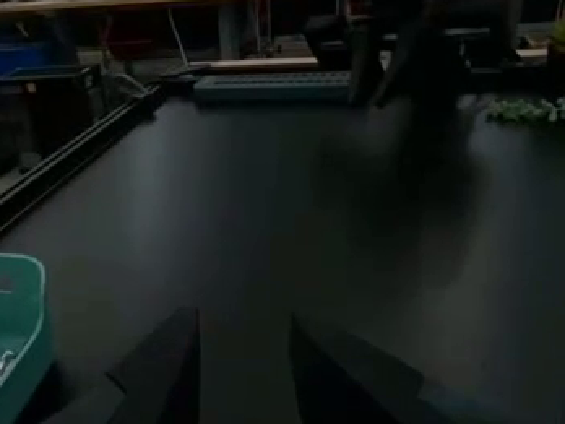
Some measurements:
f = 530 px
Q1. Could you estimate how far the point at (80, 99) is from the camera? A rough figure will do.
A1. It's 237 cm away.

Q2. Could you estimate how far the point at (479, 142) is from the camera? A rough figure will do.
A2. It's 53 cm away.

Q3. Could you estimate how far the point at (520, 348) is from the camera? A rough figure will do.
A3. It's 29 cm away.

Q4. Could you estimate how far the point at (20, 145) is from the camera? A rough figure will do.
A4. It's 257 cm away.

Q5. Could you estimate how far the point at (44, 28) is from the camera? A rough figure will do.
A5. It's 327 cm away.

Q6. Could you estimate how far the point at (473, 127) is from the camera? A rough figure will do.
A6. It's 57 cm away.

